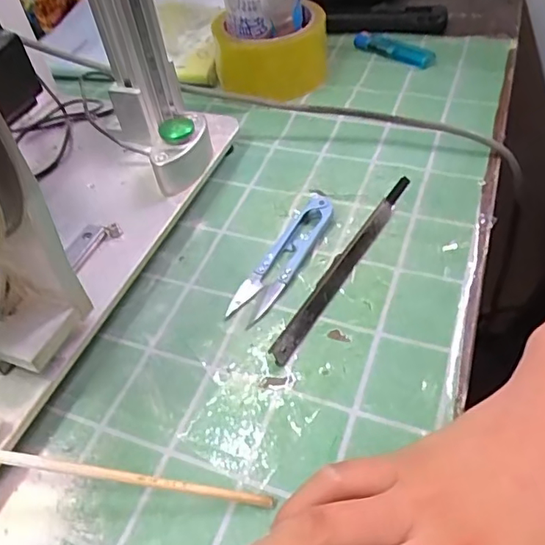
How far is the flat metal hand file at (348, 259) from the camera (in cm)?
31.2
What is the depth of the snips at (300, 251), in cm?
32.0
